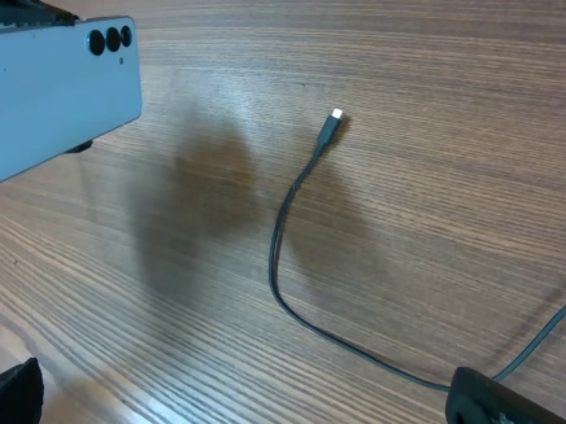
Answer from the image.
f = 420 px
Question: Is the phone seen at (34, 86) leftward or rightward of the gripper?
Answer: left

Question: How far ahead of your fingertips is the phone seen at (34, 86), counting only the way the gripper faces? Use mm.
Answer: 164

